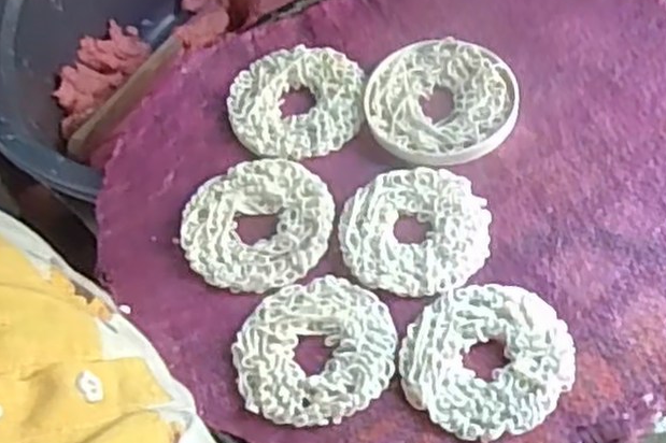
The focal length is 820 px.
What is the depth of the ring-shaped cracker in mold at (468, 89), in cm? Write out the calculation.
Endpoints: (362, 101), (520, 101)
True size ≈ 9.2 cm
Size in pixels = 520 − 362 = 158 px
Depth = focal length × true size ÷ size in pixels = 820 × 9.2 ÷ 158 = 47.7 cm
